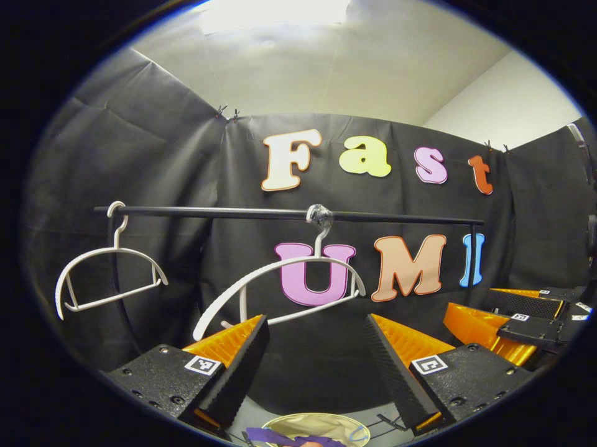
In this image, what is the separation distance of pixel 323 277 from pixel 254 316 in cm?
31.2

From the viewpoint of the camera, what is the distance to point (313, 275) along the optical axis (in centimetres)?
66.3

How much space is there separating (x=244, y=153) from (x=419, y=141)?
867mm

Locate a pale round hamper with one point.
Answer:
(318,427)

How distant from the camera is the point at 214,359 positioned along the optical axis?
7.6 centimetres

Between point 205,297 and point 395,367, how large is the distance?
2.566ft

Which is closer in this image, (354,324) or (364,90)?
(354,324)

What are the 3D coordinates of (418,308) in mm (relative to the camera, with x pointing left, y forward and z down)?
(-457, 600, 375)

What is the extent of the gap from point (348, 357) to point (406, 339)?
0.718 meters

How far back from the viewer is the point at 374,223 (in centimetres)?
67.1

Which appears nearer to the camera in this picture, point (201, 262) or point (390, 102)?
point (201, 262)

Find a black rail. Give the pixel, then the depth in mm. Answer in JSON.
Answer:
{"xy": [231, 212], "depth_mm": 275}

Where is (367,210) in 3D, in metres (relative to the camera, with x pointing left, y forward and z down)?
(-0.261, 0.717, -0.059)

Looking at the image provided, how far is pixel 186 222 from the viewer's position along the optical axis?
2.133 feet

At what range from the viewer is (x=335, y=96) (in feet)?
5.045

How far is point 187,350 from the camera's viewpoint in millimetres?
76

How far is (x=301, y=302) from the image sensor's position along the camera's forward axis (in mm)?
651

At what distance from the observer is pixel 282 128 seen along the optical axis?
90.4 cm

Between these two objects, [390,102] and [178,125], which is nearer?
[178,125]
